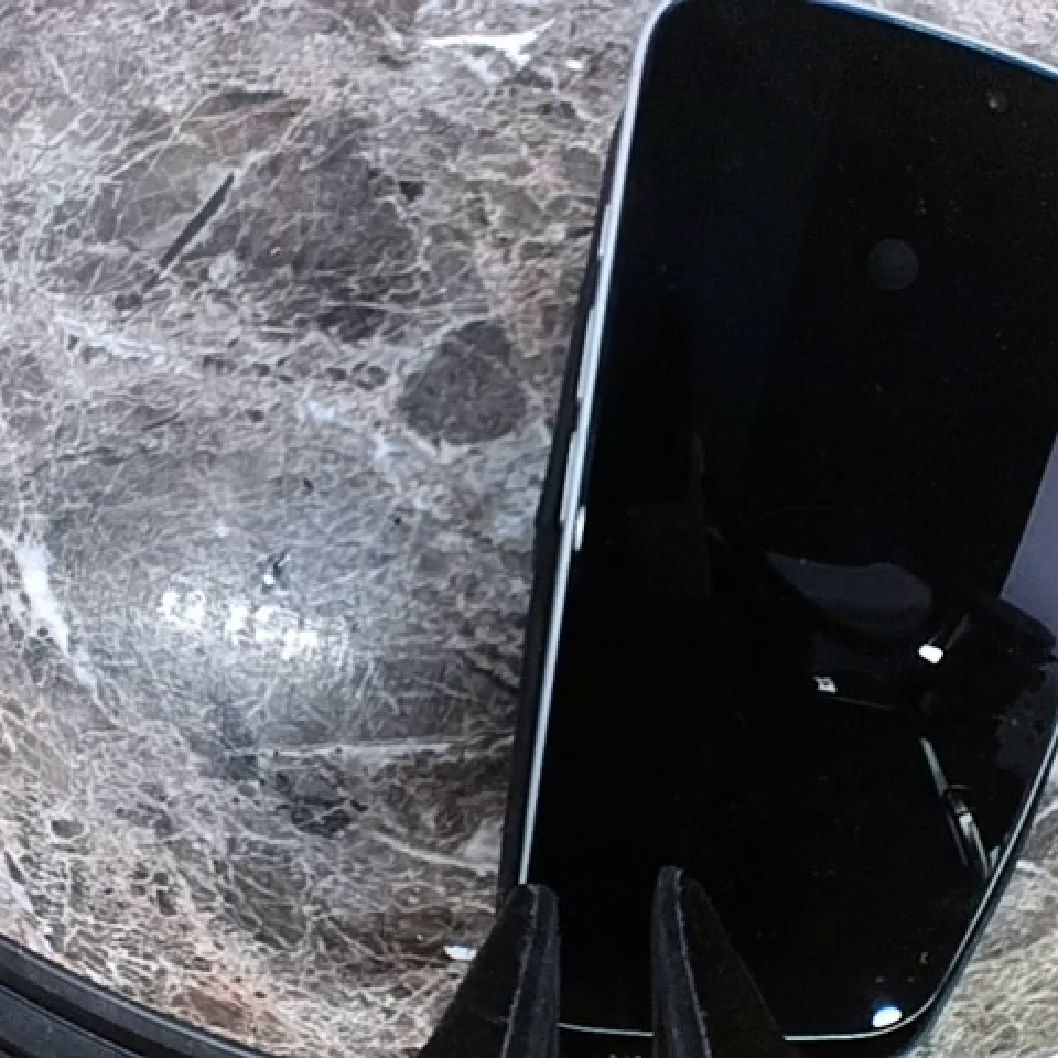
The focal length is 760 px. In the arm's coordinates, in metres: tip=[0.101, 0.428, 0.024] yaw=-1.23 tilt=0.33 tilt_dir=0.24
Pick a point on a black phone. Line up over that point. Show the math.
Black phone: pixel (845, 530)
Where the gripper would land: (603, 863)
Error right in the picture ≈ 0.029 m
Error up in the picture ≈ 0.052 m
Picture right, in the arm's axes = (cos(yaw), sin(yaw)) = (cos(-1.23), sin(-1.23)) = (0.334, -0.942)
Picture up, in the arm's axes = (-sin(yaw), cos(yaw)) = (0.942, 0.334)
Move = error right · picture right + error up · picture up = 0.029 · (0.334, -0.942) + 0.052 · (0.942, 0.334) = (0.059, -0.010) m
New position = tip + move = (0.101, 0.428) + (0.059, -0.010) = (0.160, 0.418) m
Distance to move = √(0.059² + (-0.010)²) = 0.060 m
Already lined up (within 0.02 m)? 0.060 ≥ 0.02, so no
